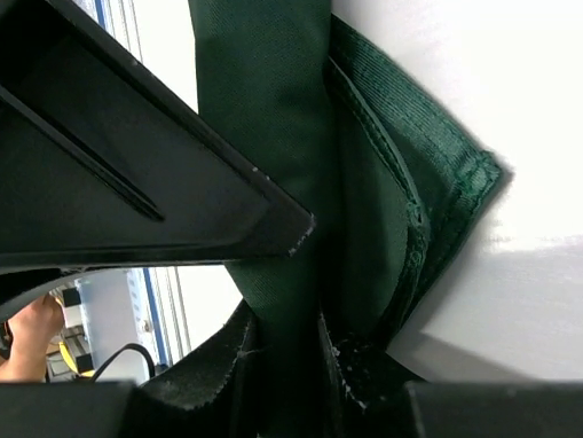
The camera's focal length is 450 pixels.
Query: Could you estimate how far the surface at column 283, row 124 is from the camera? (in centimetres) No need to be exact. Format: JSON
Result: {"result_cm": 12}
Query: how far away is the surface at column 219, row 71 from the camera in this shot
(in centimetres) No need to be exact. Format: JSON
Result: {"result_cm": 12}
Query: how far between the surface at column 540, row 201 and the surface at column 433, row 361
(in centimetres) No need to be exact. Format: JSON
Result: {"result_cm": 5}
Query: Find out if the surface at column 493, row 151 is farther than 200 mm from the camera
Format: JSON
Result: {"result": false}
